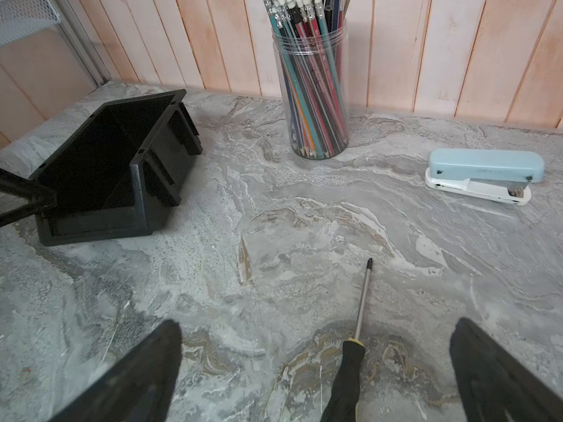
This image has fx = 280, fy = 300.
Prompt: After img = np.fliplr(img), which side of the pale blue stapler at <483, 175> is the screwdriver at <350, 351> on, left or right?
Response: right

Prompt: If a scanner read the photo column by column starting from the right, which would it reach first: the screwdriver at <350, 351> or the pale blue stapler at <483, 175>?
Response: the pale blue stapler

Prompt: Starting a slow downward pan at the top of the picture, which would a viewer see before the other: the pale blue stapler at <483, 175> or the screwdriver at <350, 351>?
Response: the pale blue stapler

Prompt: If the photo were flipped upside down, which of the pale blue stapler at <483, 175> or the screwdriver at <350, 351> would end up nearer the bottom edge?
Response: the pale blue stapler

